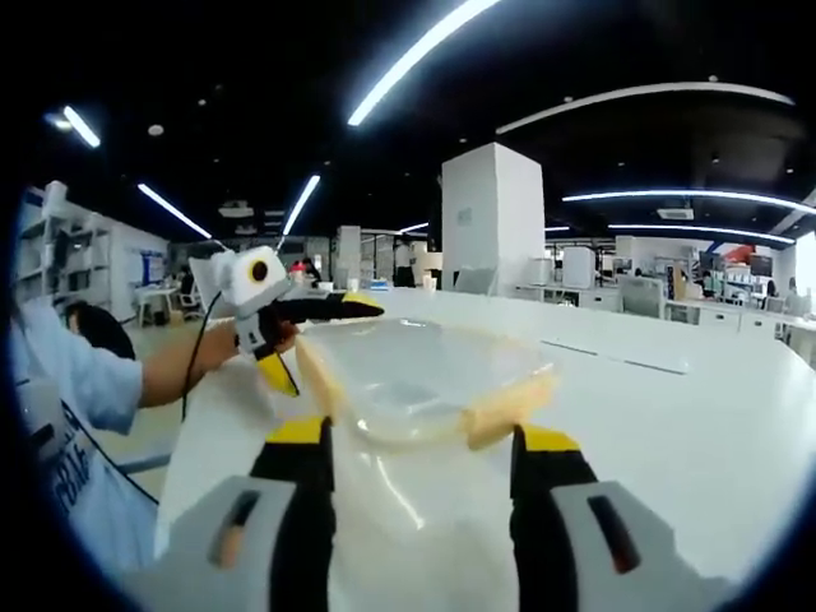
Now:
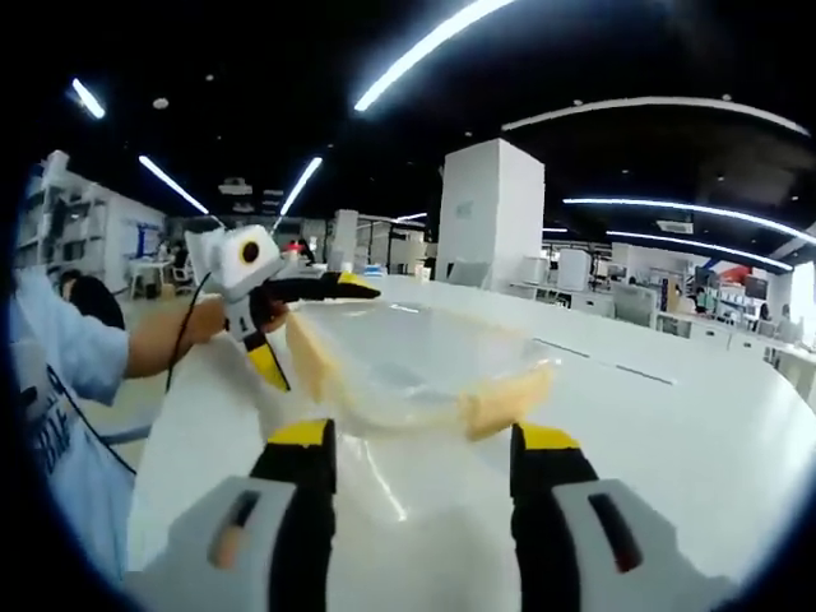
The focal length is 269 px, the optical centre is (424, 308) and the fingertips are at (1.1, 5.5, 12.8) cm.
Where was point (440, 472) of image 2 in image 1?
[449, 482]
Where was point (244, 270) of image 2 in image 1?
[253, 289]
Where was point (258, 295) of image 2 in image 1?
[266, 314]
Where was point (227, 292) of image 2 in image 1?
[237, 309]
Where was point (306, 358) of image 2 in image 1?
[316, 383]
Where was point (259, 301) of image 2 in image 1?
[268, 320]
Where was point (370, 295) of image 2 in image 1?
[374, 313]
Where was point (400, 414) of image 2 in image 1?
[407, 430]
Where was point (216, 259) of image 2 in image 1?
[226, 277]
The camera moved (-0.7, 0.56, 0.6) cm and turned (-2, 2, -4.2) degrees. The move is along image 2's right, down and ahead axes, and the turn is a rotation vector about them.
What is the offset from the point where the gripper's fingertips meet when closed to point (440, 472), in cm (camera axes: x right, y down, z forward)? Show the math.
Same point in image 1: (449, 482)
Lens distortion: large, but it has little effect on this depth
Corrected for the turn = (449, 482) rotated by (2, -2, 4.2) degrees = (427, 470)
Parallax in x = 427 − 440 = -13 px
Pixels from centre = 427 − 424 = 3 px
Depth = (focal length × move right − pixels from centre × move ahead) / parallax = (269 × (-0.7) − 3 × 0.6) / (-13) = (-188.3 − 1.8) / (-13) = -190.1 / (-13) = 14.6 cm
Right of the camera ≈ 1.0 cm
Down from the camera ≈ 10.3 cm
Offset = (right, down, depth) − fingertips = (1.0, 10.3, 14.6) − (1.1, 5.5, 12.8) = (-0.1, 4.8, 1.8) cm
If I closed now, would that point be between the fingertips? no
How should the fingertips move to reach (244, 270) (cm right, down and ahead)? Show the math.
Same point in image 1: (253, 289)
Lens distortion: too large to triangulate
Estimated depth ≈ 22.2 cm
Right of the camera ≈ -17.9 cm
Down from the camera ≈ -3.8 cm
Offset = (right, down, depth) − fingertips = (-17.9, -3.8, 22.2) − (1.1, 5.5, 12.8) = (-19.0, -9.3, 9.4) cm
If I closed now, would that point be between the fingertips? no
